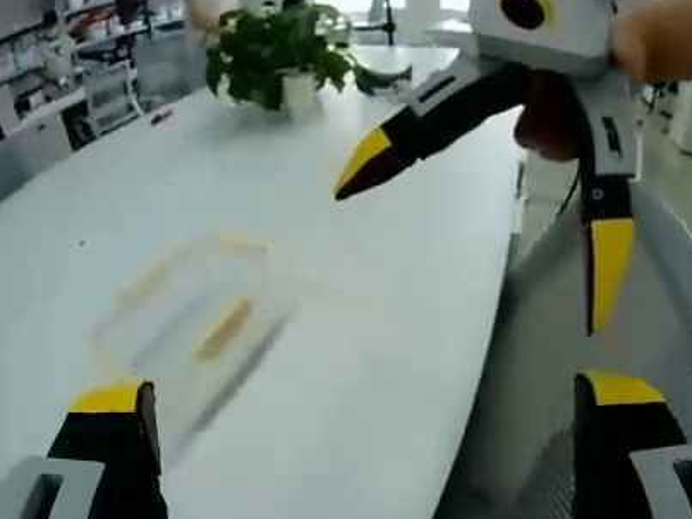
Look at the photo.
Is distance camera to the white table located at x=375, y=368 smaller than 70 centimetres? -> Yes.
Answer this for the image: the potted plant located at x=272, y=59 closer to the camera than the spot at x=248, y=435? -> No.
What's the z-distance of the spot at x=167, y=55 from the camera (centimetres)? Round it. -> 222 centimetres.
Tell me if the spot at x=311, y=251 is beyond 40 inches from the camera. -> No.
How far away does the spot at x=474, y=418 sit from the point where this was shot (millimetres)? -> 270 millimetres.
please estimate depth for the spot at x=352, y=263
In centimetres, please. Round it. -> 42 centimetres.
